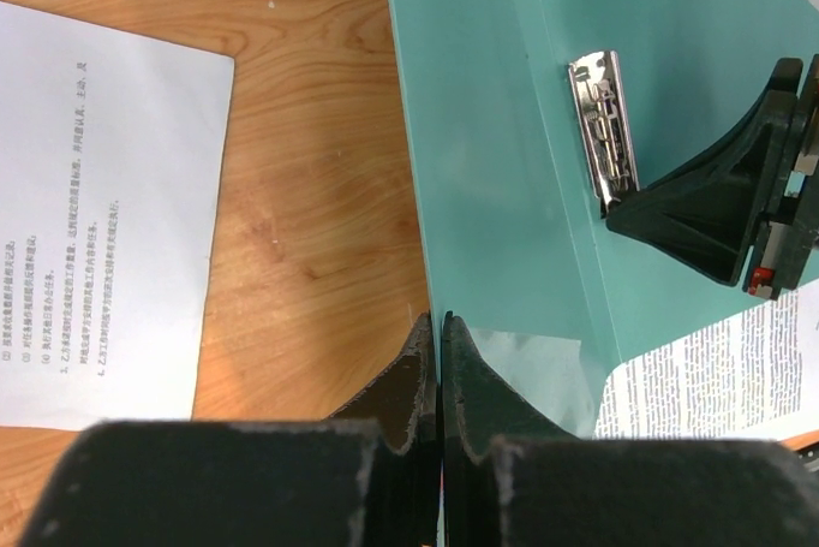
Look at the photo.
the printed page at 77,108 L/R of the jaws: Left.
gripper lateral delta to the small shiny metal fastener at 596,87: Right by 8.7 cm.
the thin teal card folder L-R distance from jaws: Right by 8.1 cm.
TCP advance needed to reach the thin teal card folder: 10.7 cm.
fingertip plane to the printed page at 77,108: 13.1 cm.
